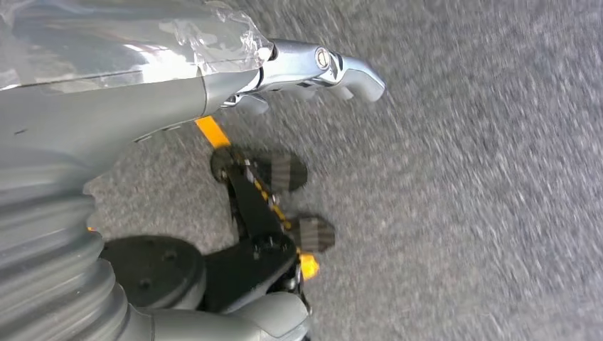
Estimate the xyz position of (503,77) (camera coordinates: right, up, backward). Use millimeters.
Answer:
(360, 170, -545)

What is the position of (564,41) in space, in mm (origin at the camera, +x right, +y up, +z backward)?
(435, 217, -504)

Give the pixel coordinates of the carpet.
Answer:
[483, 185]

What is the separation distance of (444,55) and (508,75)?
0.12m

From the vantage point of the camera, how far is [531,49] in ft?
1.70

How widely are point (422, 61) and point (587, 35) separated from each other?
25.1cm

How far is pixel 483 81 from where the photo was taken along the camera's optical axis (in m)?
0.55

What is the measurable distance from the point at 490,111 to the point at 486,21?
15.6 centimetres

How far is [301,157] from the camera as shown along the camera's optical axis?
697 mm

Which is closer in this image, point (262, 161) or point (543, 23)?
point (543, 23)

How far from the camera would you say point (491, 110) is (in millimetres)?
570

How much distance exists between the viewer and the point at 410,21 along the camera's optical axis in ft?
1.78

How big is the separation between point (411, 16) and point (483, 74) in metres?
0.17

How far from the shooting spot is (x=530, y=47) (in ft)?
1.70

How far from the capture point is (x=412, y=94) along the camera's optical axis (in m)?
0.59

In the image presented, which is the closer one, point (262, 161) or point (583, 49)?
point (583, 49)

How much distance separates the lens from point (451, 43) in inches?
21.35
